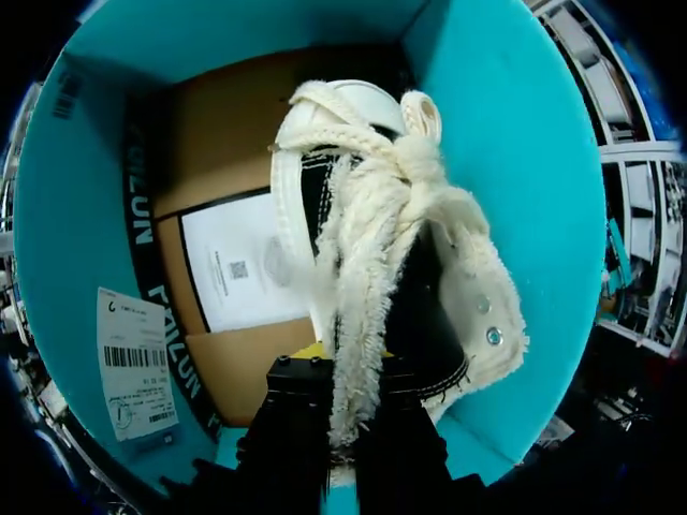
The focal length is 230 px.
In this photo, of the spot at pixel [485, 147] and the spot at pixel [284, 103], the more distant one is the spot at pixel [284, 103].
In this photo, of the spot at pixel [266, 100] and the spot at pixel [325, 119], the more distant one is the spot at pixel [266, 100].
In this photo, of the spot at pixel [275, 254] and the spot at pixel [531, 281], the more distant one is the spot at pixel [275, 254].
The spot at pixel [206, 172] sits sixteen centimetres from the camera.
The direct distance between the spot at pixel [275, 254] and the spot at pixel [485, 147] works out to seventeen centimetres.
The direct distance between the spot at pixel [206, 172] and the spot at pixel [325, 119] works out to thirteen centimetres.
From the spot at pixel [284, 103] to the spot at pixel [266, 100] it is two centimetres.
